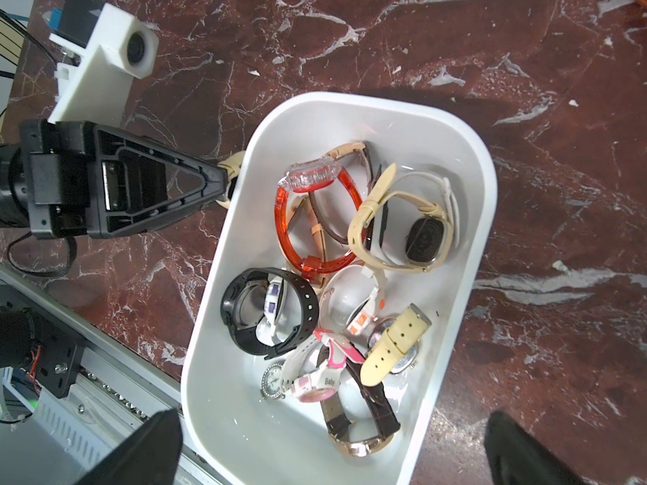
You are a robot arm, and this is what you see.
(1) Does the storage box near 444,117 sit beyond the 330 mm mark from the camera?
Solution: Nope
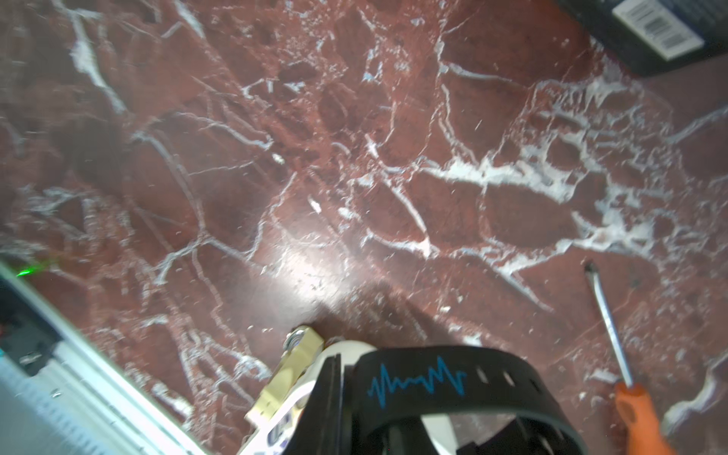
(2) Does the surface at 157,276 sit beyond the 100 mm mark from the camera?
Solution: Yep
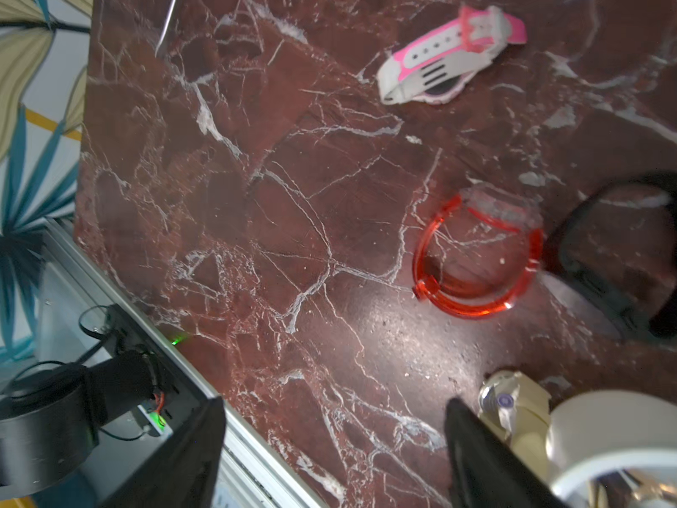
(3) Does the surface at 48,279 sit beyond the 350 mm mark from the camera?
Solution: Yep
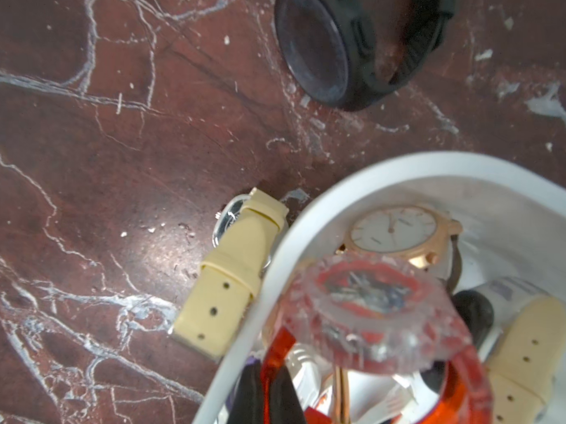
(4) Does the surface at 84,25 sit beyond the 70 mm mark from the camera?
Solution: Yep
